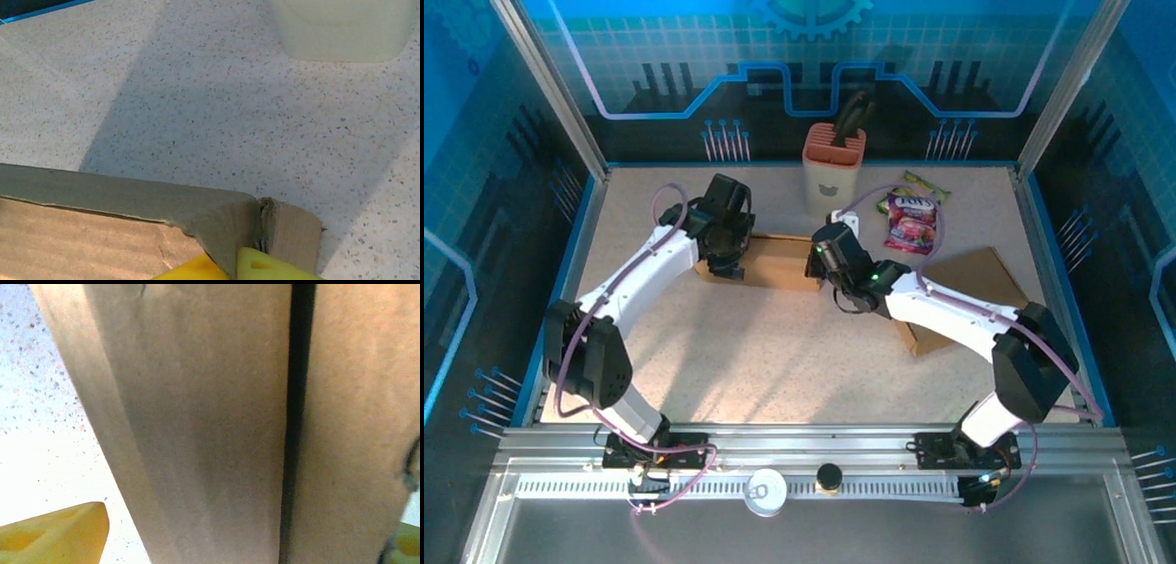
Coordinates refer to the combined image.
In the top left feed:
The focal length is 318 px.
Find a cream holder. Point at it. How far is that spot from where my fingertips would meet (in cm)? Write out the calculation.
Where the fingertips would meet: at (236, 266), depth ≈ 9.3 cm
Cream holder: at (344, 0), depth ≈ 23.8 cm
Ahead = object depth - fingertip depth = 23.8 - 9.3 = 14.5 cm
Right of the fingertips ≈ 8.4 cm
Down from the fingertips ≈ -14.7 cm
Straight-line distance = √(ahead² + right² + down²) = √(14.5² + 8.4² + (-14.7)²) = 22.3 cm
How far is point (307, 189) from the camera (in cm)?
26.7
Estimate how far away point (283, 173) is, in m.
0.280
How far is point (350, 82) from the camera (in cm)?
29.4
